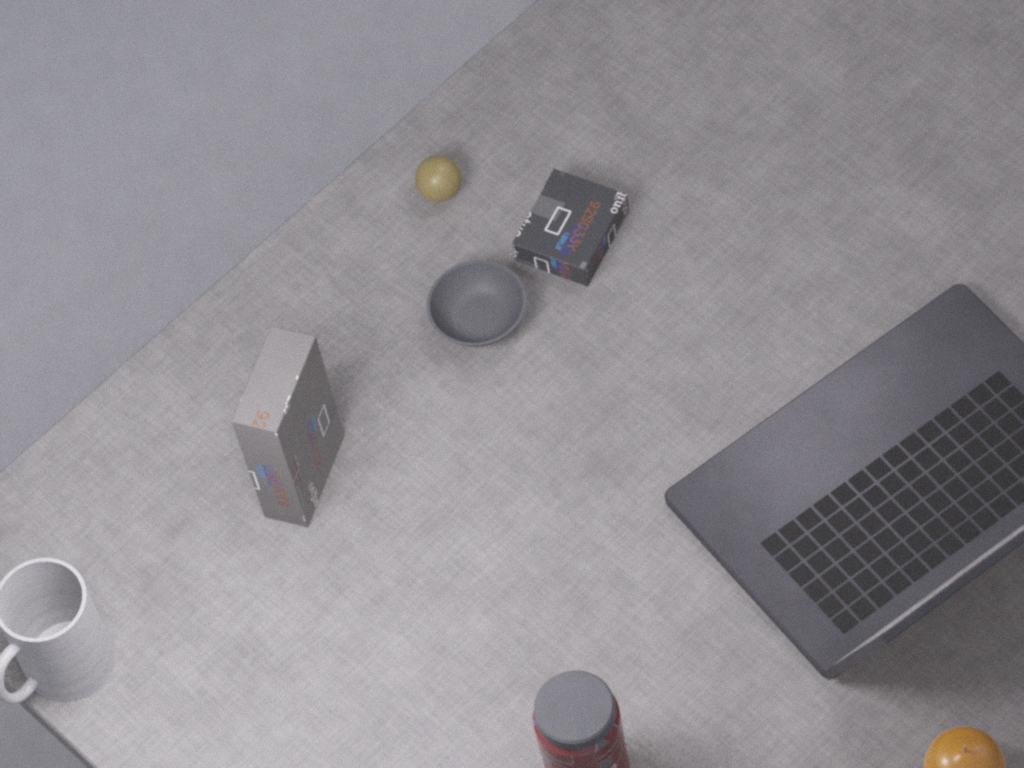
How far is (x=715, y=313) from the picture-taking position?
317.1 centimetres

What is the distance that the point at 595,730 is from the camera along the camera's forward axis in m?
2.82

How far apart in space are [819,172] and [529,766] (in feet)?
2.08

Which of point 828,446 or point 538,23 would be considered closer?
point 828,446

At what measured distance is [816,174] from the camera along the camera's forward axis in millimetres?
3234

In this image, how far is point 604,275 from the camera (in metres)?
3.20

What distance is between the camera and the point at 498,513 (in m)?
3.09

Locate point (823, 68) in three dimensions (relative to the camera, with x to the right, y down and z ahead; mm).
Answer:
(287, -290, 3293)

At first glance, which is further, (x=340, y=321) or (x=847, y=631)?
(x=340, y=321)

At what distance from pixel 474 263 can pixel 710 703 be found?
0.47 m

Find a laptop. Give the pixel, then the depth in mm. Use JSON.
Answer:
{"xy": [874, 484], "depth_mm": 3052}

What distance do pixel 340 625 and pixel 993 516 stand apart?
1.842 feet

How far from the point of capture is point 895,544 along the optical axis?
9.911ft

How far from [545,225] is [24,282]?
42.33 inches

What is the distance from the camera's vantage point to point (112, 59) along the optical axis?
425.2 centimetres

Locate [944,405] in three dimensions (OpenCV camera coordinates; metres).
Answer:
(0.373, 0.019, 3.084)

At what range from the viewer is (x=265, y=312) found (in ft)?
10.57

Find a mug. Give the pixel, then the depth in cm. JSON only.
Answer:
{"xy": [52, 633], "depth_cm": 307.4}
